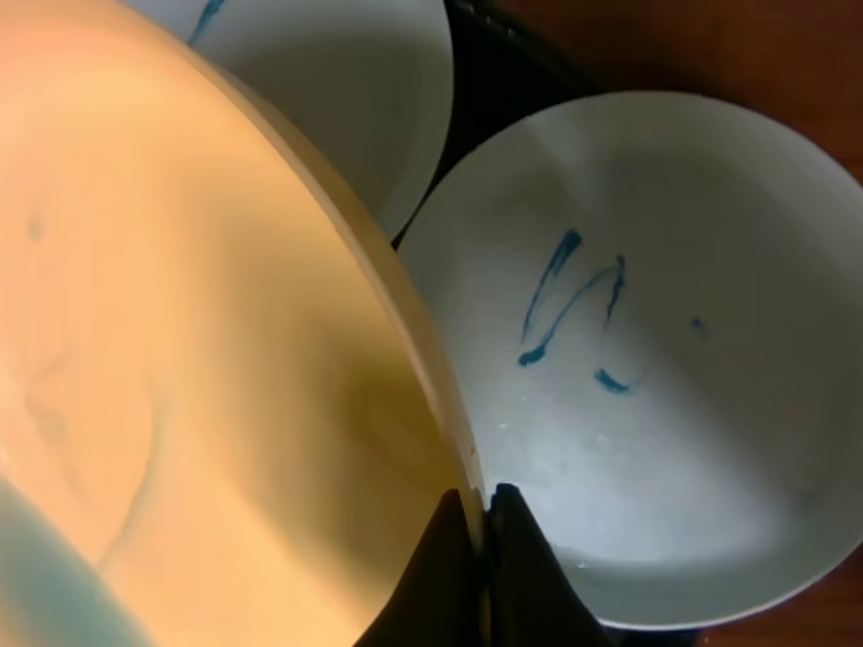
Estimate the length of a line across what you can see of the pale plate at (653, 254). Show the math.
Physical size ≈ 19.8 cm
Edges: (596, 98), (779, 599)
Size in pixels = √((779 - 596)² + (599 - 98)²) = 533 px
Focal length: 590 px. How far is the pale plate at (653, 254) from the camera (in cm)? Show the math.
Distance = focal length · physical size / size in pixels = 590 · 19.8 / 533 = 21.9 cm
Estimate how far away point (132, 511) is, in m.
0.128
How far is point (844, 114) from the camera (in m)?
0.260
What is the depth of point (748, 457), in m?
0.225
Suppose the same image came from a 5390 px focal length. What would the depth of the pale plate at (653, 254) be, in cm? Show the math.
Distance = focal length · physical size / size in pixels = 5390 · 19.8 / 533 = 200.2 cm
